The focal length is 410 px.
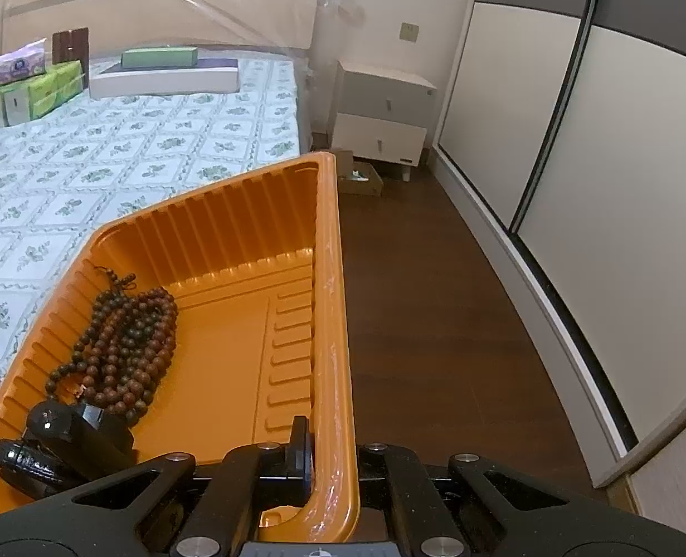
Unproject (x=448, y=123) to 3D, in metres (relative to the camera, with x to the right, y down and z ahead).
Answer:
(0.519, -0.768, 1.912)

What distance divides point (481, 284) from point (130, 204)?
3.828ft

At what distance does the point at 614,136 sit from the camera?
2.956 feet

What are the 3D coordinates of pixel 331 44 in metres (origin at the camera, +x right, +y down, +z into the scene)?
(-0.037, -1.093, 1.717)

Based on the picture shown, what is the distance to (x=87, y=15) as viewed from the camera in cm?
136.1

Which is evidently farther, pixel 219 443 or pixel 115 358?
pixel 115 358

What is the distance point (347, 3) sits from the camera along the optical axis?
5.242 ft

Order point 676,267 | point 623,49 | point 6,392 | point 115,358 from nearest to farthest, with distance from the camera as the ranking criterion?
point 6,392 → point 115,358 → point 676,267 → point 623,49

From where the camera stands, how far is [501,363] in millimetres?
1082

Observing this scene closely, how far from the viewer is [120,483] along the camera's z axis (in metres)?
0.06

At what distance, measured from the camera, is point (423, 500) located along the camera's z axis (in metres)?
0.07

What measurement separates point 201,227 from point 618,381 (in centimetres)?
101.7

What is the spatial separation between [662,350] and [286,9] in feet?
5.99

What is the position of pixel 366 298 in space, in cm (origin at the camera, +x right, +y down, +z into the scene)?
(6.8, 5.7, 120.7)

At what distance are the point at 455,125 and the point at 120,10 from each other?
1.65 meters

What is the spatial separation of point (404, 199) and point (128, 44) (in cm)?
144.6

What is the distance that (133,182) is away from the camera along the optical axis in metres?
0.48

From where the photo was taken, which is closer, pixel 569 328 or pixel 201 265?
pixel 201 265

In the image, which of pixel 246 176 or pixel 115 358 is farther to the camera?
pixel 246 176

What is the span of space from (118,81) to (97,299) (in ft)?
2.51

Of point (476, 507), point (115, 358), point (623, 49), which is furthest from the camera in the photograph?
point (623, 49)

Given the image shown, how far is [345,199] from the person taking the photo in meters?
1.66

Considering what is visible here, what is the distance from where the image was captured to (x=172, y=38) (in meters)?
1.52
